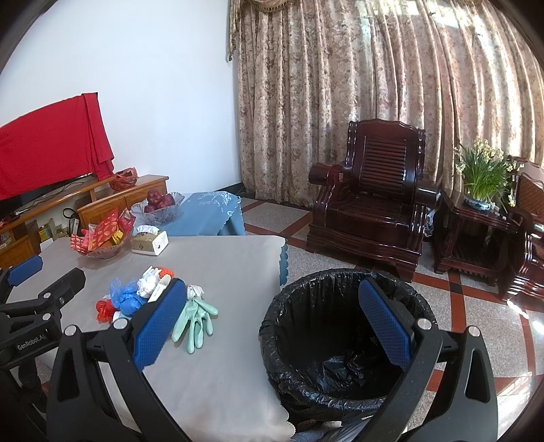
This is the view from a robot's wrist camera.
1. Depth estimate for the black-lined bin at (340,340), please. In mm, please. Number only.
472
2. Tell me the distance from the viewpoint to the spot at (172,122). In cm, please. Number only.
183.6
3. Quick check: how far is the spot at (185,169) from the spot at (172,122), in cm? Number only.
55.1
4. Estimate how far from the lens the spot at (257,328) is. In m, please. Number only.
0.365
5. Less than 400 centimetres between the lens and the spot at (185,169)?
Yep.
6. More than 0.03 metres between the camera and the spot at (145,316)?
Yep.
